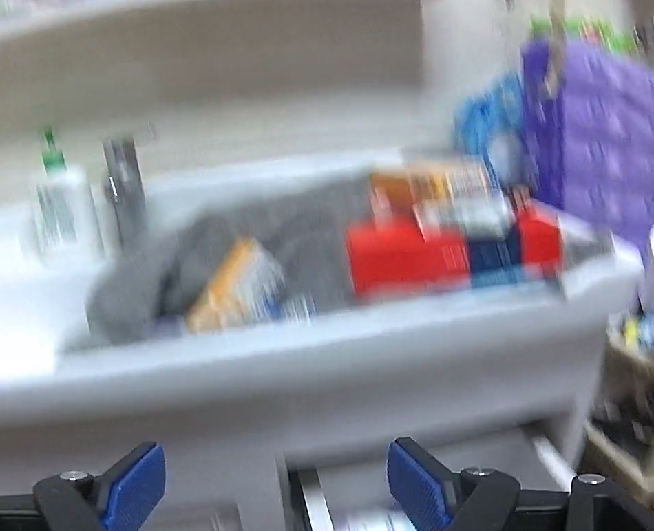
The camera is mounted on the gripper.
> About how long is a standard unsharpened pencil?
A standard unsharpened pencil is about 19 centimetres long.
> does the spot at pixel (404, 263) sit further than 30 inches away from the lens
nope
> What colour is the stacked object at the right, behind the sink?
It is purple.
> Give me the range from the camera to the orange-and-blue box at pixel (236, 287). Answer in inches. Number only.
23.4
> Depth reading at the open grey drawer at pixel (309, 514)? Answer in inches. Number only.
16.4
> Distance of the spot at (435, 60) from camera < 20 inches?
nope
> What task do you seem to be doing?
Possibly sorting items into a drawer
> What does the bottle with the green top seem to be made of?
It seems to be made of plastic.
